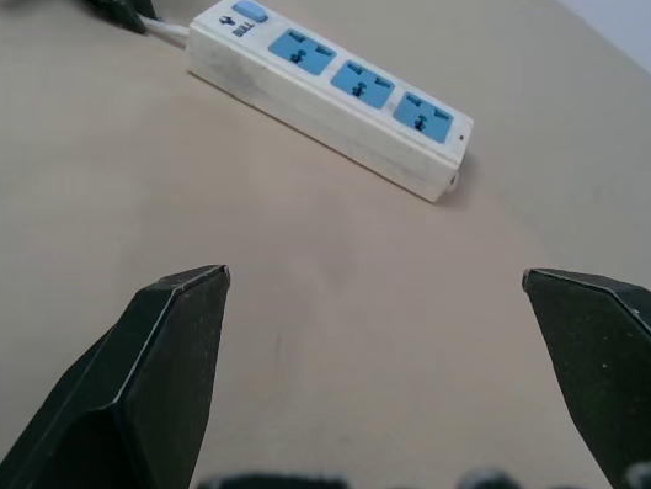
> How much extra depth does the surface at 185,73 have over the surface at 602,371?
8.4 inches
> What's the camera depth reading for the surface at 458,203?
11.9 inches
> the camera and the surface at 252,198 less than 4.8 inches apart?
Nope
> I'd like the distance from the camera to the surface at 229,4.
11.0 inches
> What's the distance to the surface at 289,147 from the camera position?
11.1 inches
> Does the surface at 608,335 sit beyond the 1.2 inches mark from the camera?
Yep
